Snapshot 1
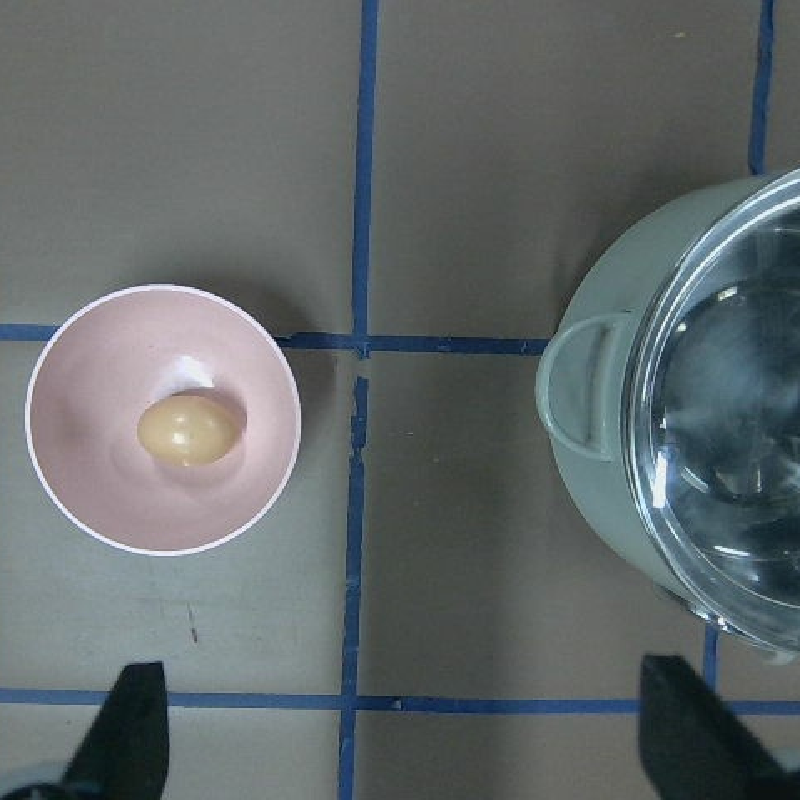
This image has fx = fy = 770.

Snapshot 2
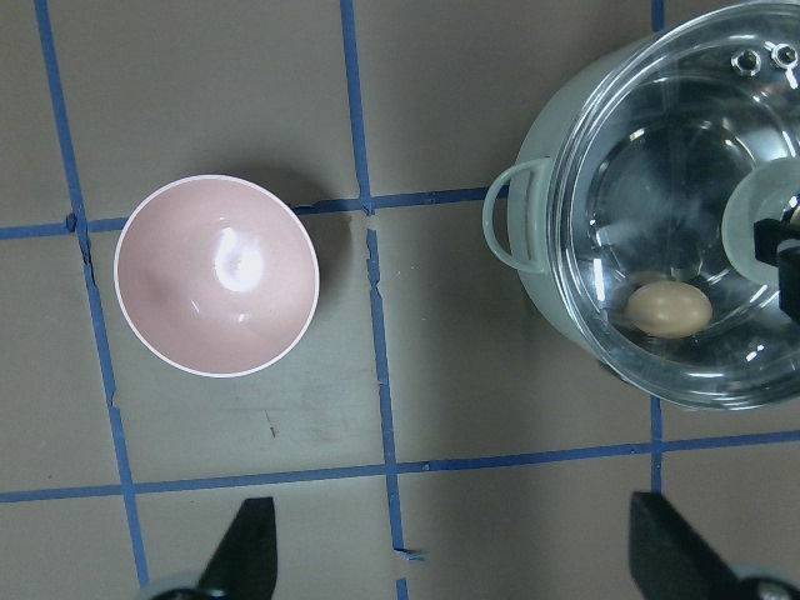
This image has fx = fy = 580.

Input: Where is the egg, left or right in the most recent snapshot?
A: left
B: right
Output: B
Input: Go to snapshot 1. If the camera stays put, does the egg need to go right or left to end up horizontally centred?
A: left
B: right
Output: B
